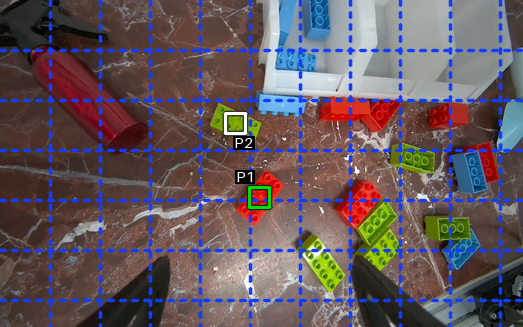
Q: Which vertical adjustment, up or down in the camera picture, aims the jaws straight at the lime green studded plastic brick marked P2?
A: up
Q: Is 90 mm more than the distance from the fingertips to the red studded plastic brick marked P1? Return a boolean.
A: false
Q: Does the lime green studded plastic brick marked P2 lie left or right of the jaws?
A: left
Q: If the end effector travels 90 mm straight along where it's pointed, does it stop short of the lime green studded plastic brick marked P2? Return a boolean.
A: true
